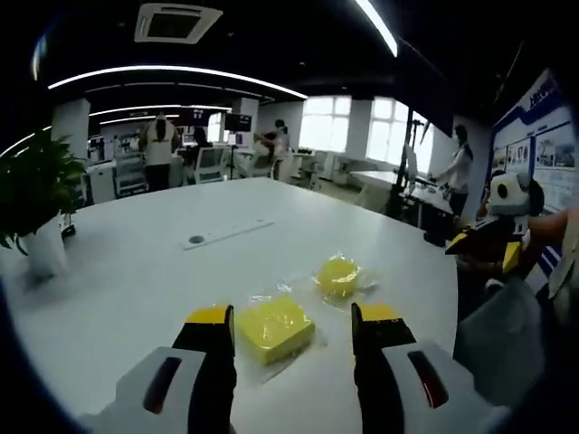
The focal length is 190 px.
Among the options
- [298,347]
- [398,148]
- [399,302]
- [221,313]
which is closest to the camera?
[221,313]

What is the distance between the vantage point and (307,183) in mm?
4831

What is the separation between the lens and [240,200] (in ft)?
2.571

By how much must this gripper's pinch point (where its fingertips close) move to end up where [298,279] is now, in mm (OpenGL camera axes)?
(14, -72, -239)

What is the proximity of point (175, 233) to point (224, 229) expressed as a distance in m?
0.145

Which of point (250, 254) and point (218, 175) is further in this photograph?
point (218, 175)

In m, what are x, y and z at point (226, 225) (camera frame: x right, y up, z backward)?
(-0.198, -0.025, -0.549)

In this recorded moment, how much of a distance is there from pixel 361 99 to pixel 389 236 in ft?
16.700

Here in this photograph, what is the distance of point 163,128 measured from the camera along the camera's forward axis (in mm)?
1965

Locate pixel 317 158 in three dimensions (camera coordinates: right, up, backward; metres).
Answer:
(0.639, 1.560, -4.929)

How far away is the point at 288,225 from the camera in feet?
1.952

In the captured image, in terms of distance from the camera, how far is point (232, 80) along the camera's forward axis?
4.233 meters

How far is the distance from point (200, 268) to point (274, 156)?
298.1 cm

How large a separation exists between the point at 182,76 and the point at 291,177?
4.144 m

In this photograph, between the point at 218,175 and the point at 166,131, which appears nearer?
the point at 166,131

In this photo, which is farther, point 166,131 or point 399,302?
point 166,131

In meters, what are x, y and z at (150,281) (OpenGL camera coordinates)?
(-0.274, -0.124, -0.279)

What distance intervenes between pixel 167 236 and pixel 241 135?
3663 millimetres

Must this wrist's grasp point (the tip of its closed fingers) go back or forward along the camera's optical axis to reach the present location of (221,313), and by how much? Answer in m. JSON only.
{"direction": "back", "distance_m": 0.035}

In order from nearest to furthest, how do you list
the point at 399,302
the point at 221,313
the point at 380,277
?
the point at 221,313 < the point at 399,302 < the point at 380,277

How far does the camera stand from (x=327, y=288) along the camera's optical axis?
31.4 cm

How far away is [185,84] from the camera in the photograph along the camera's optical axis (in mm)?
3776

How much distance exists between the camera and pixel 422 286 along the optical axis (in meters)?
0.350

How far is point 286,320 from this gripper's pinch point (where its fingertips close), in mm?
128

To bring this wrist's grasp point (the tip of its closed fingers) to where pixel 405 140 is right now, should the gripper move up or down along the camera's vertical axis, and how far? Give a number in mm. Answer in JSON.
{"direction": "up", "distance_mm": 468}

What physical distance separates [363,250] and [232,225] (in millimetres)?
383

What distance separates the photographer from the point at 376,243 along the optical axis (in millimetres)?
539
